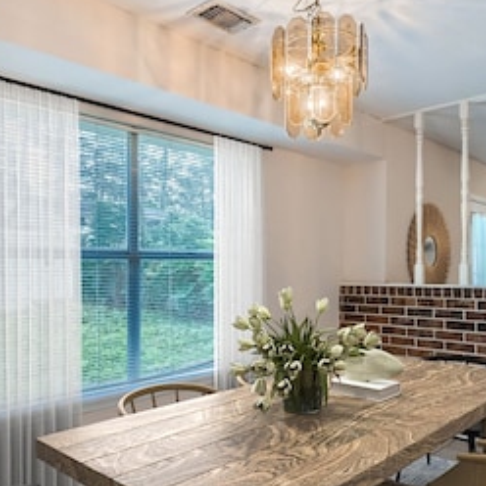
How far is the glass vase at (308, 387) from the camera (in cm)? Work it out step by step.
Edges: (305, 366), (305, 414)
Actual size: about 17.9 cm
Size in pixels = 414 - 366 = 48 px
Focal length: about 530 px
Depth = focal length * actual size / size in pixels = 530 * 17.9 / 48 = 197.6 cm
